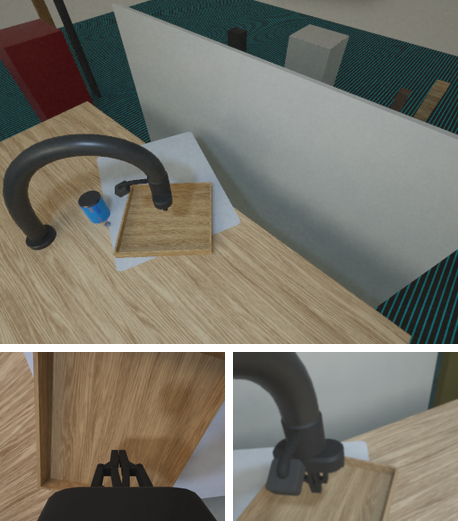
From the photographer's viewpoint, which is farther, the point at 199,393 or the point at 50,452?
the point at 50,452

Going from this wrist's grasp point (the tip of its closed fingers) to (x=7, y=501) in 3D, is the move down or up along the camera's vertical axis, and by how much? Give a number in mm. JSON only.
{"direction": "down", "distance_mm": 147}

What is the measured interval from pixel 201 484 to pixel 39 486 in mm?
390

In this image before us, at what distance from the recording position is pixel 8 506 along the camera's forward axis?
33.0cm

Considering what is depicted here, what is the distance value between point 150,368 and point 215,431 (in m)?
0.188

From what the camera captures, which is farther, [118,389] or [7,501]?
[7,501]

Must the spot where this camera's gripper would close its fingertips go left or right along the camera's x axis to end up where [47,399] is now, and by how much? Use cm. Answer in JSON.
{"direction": "left", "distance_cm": 12.1}

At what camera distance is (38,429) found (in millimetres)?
207

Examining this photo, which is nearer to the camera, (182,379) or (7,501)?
(182,379)

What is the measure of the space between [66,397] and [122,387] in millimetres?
99

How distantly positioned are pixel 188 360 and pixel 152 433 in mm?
131

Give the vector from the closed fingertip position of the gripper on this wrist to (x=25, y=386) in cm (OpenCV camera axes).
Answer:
(-15.6, -10.7, 3.3)

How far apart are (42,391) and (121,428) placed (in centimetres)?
14.8

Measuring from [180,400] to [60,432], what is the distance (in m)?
0.231

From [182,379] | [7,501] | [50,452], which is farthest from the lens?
[7,501]

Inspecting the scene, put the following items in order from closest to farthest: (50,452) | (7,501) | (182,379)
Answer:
(182,379) < (50,452) < (7,501)

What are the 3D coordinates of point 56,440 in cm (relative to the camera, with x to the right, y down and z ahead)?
(-11.2, 0.9, 24.6)

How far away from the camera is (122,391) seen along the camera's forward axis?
0.689ft

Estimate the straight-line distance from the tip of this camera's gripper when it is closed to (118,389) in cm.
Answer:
10.9

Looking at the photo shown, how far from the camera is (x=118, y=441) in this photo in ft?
0.824

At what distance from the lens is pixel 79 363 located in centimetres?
19.0

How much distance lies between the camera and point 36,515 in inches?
13.74

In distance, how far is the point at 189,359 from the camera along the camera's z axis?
0.192 m

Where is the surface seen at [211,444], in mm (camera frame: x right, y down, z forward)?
(214, 18, 263)

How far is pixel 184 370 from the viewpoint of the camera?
19.9cm

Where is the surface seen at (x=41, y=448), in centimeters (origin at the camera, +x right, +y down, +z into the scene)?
(-13.3, 2.3, 22.7)

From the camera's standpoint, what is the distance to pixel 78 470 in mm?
280
